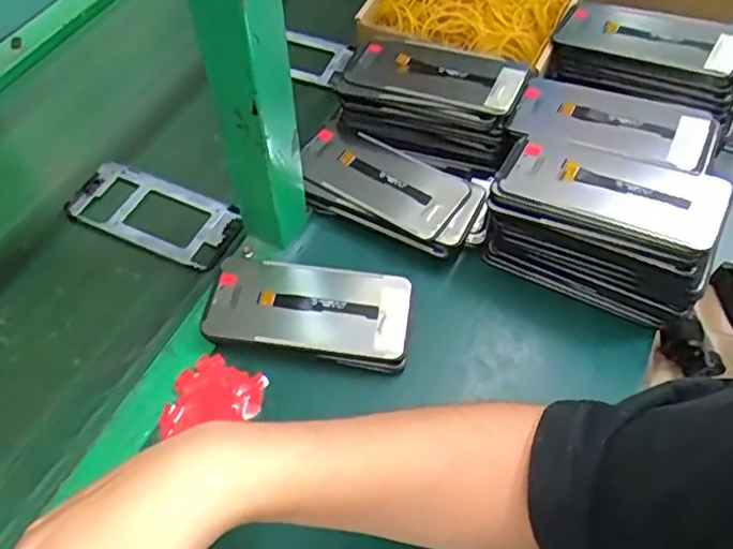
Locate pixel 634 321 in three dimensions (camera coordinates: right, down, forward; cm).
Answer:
(21.6, 3.8, 50.9)

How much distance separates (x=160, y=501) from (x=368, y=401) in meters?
0.242

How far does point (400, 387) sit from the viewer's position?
48.4cm

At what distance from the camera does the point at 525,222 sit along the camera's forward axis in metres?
0.492

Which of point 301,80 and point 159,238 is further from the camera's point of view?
point 301,80

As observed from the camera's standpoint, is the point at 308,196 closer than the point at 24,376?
No

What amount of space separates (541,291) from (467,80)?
0.198 meters

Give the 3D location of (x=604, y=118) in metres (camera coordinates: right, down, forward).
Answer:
(0.202, -0.132, 0.536)

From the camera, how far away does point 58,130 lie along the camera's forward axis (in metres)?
0.658

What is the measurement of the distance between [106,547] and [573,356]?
36.7 centimetres

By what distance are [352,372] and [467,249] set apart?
153 mm

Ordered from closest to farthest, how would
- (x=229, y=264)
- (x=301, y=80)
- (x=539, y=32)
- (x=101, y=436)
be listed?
(x=101, y=436) < (x=229, y=264) < (x=539, y=32) < (x=301, y=80)

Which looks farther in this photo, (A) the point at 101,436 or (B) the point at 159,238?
(B) the point at 159,238

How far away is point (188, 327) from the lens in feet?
1.649

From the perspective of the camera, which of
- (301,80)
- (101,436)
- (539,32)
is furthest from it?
(301,80)

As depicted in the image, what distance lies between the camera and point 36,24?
0.745 meters

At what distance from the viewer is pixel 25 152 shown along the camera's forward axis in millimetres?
647

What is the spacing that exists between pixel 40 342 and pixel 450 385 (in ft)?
1.085

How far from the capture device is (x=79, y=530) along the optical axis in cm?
25.8

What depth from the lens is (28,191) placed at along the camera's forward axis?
24.52 inches

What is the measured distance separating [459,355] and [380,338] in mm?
66

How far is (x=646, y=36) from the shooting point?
57.4 centimetres

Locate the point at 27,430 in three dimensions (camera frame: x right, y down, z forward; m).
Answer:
(-0.252, 0.116, 0.469)
